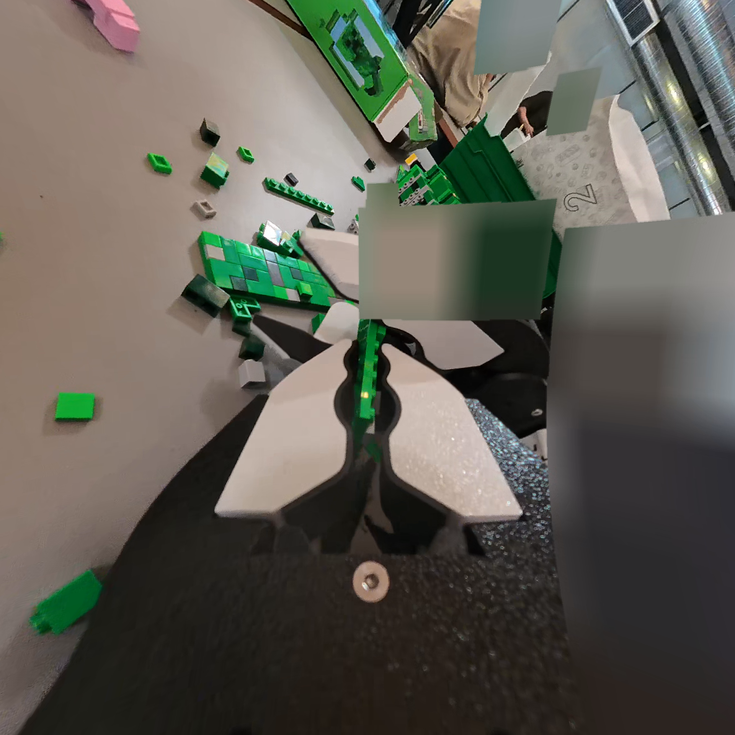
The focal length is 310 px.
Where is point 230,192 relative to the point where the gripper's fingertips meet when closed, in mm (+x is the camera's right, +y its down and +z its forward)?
(-82, -95, 40)

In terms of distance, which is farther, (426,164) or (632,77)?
(632,77)

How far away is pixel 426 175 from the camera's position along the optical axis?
36.0 cm

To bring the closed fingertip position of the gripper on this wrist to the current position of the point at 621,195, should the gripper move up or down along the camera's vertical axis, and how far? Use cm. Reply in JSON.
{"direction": "up", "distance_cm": 20.6}

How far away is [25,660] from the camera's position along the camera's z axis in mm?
70

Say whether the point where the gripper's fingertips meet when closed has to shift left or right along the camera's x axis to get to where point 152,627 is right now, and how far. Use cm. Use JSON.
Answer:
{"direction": "left", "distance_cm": 3.1}

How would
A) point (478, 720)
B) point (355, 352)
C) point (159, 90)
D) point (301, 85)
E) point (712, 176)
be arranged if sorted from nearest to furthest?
1. point (478, 720)
2. point (355, 352)
3. point (159, 90)
4. point (301, 85)
5. point (712, 176)

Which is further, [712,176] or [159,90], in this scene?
[712,176]

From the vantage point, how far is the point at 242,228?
178mm

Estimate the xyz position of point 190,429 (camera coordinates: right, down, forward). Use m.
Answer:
(-0.066, 0.023, 0.114)

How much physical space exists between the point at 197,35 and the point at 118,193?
0.197m

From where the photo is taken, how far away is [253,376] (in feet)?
0.439

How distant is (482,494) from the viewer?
0.067 meters

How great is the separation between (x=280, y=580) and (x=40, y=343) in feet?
0.346

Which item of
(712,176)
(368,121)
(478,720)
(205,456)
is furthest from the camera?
(712,176)

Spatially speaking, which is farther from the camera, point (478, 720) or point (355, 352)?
point (355, 352)

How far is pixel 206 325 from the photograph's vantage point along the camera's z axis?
0.137m

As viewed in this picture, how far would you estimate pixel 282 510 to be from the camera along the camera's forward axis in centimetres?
6.4

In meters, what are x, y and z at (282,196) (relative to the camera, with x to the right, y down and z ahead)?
(-0.061, -0.123, 0.222)

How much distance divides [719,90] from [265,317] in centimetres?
611.1

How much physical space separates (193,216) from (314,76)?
0.355 meters

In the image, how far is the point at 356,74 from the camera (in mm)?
433

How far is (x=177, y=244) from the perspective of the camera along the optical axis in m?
0.143

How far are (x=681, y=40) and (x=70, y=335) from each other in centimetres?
625.3

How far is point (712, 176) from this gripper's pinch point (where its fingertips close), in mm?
7224

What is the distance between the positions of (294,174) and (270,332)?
0.590 ft

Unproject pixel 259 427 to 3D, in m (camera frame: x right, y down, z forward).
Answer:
(-0.029, 0.016, 0.084)
